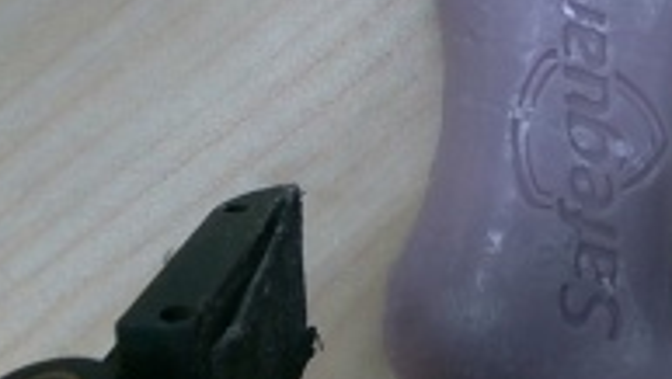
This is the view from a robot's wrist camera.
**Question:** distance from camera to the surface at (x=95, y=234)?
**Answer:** About 150 mm

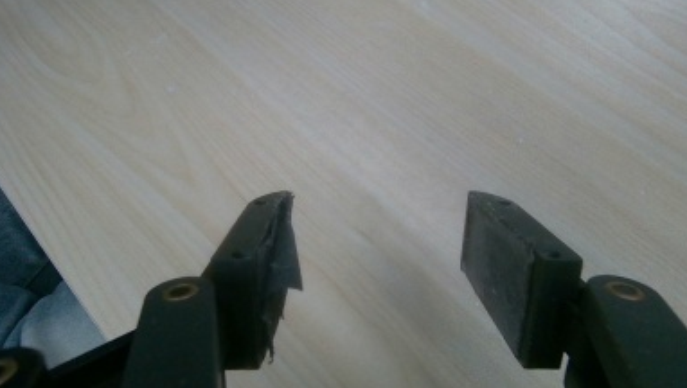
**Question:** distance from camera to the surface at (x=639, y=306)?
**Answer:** About 63 mm

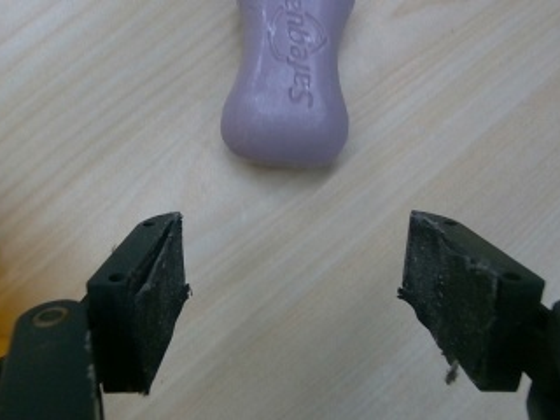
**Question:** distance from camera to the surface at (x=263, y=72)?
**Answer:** About 147 mm

